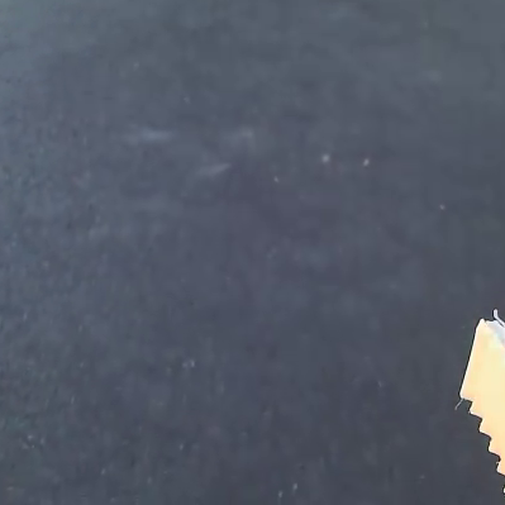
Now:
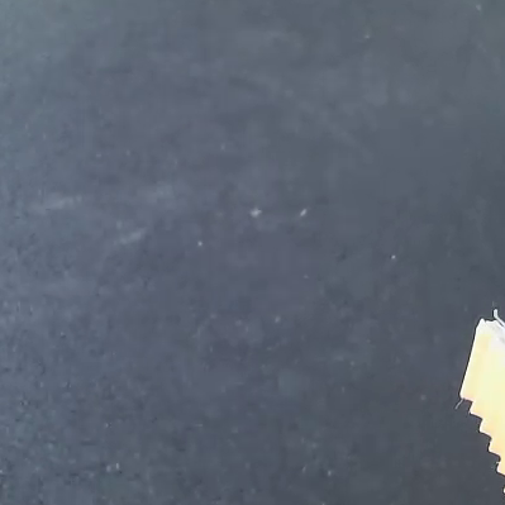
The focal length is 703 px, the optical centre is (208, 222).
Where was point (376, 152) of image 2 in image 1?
[427, 120]
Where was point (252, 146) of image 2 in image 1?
[322, 104]
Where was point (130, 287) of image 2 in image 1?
[213, 211]
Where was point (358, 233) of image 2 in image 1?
[410, 184]
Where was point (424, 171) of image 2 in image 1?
[467, 140]
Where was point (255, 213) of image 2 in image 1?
[322, 159]
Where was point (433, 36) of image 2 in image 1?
[478, 30]
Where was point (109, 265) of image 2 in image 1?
[194, 191]
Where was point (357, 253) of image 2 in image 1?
[408, 201]
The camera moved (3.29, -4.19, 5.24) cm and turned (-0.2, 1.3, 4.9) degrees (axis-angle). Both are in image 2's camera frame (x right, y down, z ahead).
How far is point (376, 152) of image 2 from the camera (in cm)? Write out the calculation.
In image 1: (427, 120)
Lens distortion: too large to triangulate
Depth by eye ≈ 40.5 cm
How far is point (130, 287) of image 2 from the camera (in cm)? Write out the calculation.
In image 1: (213, 211)
Lens distortion: small
Corrected for the turn = (213, 211) rotated by (0.2, -1.3, -4.9) degrees = (196, 209)
Disparity in y = 209 − 287 = -78 px
Pixels from centre = 209 − 222 = -13 px
Depth = (focal length × move down − pixels from centre × move ahead) / disparity = (703 × (-4.19) − (-13) × 5.24) / (-78) = (-2945.57 − (-68.12)) / (-78) = -2877.45 / (-78) = 36.9 cm
